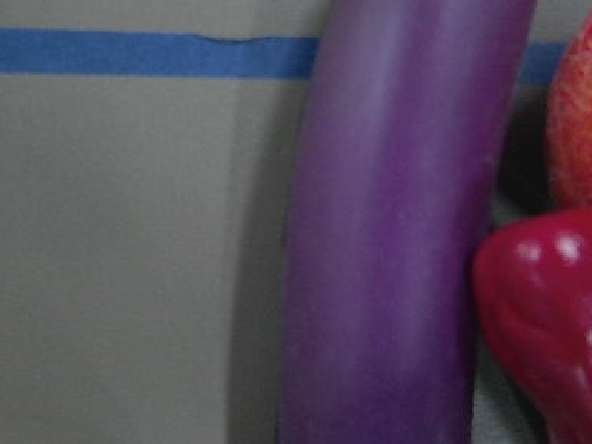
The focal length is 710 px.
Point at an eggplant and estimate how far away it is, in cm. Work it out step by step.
Position in the image: (422, 43)
Opposite edges: (296, 158), (492, 186)
Apparent span = sqrt((492 - 296)^2 + (186 - 158)^2) = 198 px
Actual span: about 3.7 cm
Distance = focal length * actual span / apparent span = 710 * 3.7 / 198 = 13.3 cm
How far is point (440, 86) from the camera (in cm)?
12.2
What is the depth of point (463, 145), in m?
0.12
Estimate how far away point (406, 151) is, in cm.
12.0
